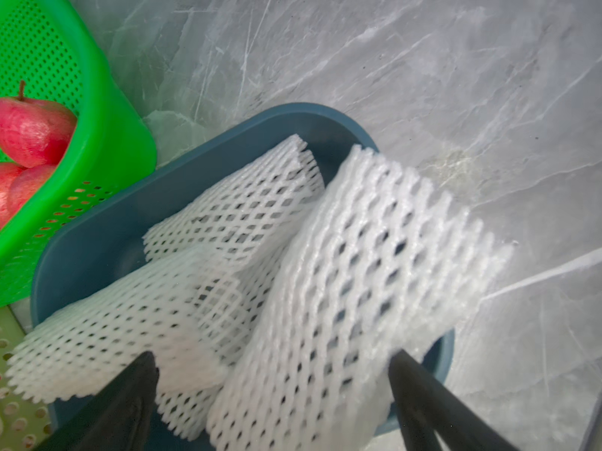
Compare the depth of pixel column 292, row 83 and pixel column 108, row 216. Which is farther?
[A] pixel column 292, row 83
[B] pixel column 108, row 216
A
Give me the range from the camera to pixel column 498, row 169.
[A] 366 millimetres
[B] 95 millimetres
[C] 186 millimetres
C
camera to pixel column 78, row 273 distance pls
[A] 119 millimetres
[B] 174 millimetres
B
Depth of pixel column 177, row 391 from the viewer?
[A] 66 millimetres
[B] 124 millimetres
B
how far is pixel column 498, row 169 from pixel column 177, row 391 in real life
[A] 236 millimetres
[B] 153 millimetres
A
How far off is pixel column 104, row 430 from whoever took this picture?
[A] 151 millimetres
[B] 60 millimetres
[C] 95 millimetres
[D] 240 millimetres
B
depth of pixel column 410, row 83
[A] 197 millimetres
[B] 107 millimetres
A
